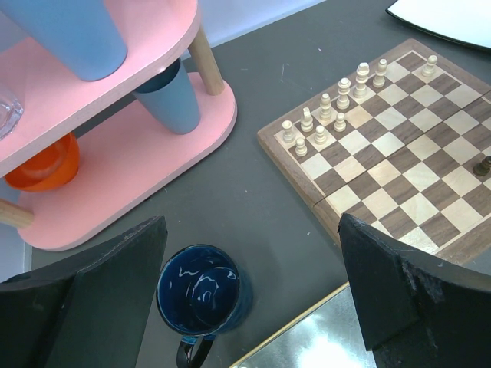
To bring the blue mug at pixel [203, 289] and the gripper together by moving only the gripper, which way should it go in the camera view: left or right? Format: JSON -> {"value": "left"}
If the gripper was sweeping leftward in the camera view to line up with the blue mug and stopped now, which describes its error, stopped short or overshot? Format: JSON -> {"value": "stopped short"}
